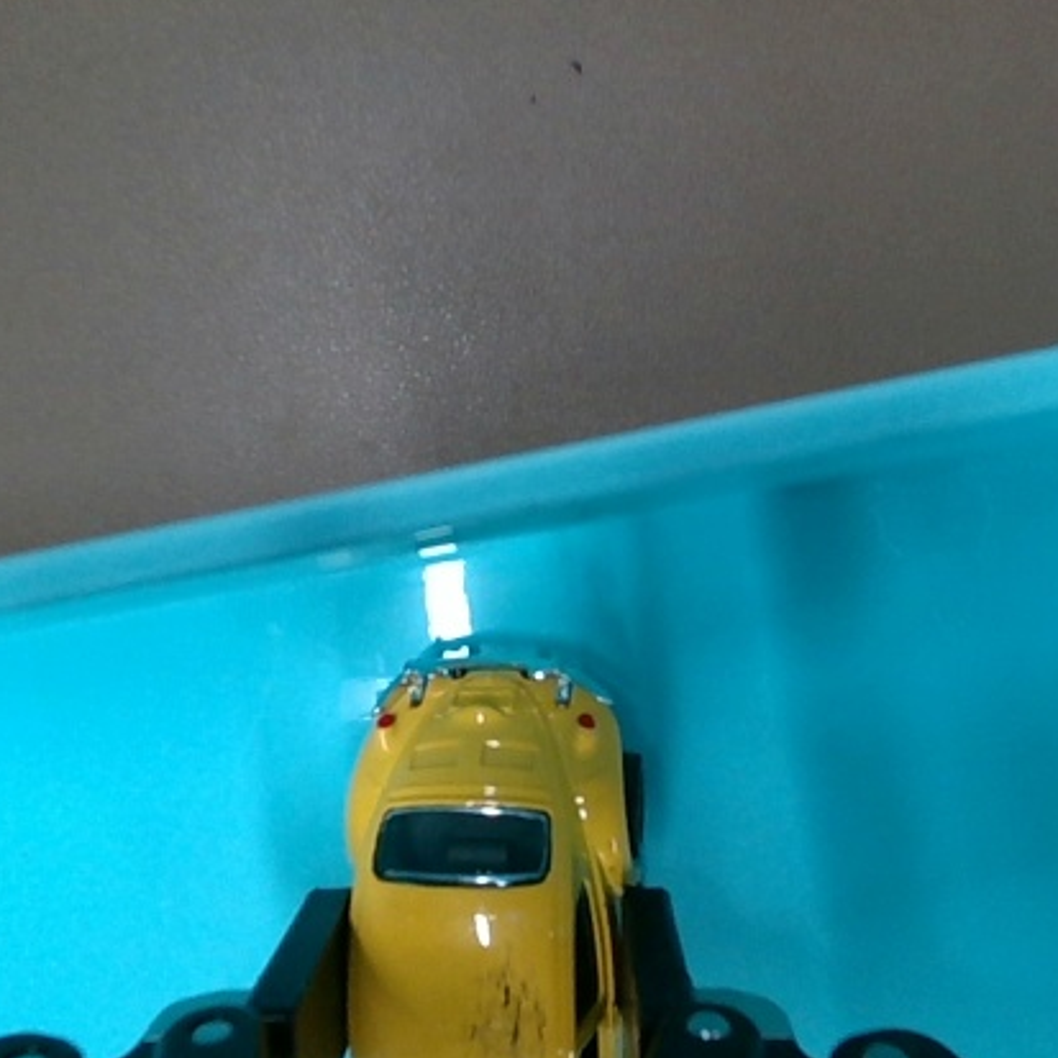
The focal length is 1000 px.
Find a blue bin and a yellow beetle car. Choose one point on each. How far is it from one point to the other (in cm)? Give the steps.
Blue bin: pixel (977, 657), depth ≈ 16.0 cm
Yellow beetle car: pixel (498, 792), depth ≈ 14.0 cm
Difference in the image plane ≈ 7.8 cm
Depth difference = 16.0 − 14.0 = 2.0 cm
Distance = √(difference in the image plane² + depth difference²) = √(7.8² + 2.0²) = 8.1 cm
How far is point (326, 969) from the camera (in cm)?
13.9
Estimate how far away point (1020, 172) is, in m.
0.148
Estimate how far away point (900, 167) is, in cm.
14.9
